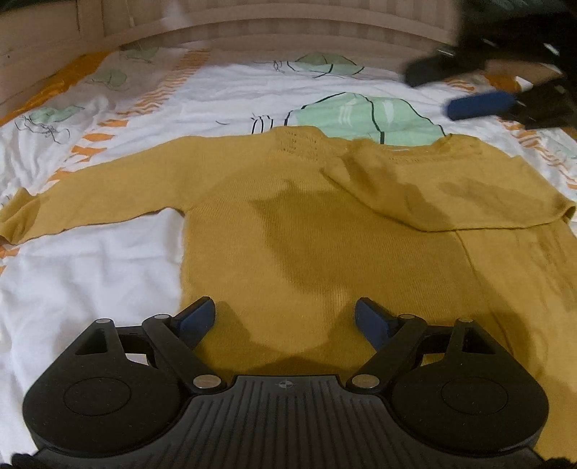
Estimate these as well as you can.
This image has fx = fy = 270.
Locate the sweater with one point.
(325, 235)
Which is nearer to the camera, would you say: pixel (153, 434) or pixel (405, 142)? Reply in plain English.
It's pixel (153, 434).
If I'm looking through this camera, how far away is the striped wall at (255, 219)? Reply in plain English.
I can't answer that: there isn't a striped wall in the photo.
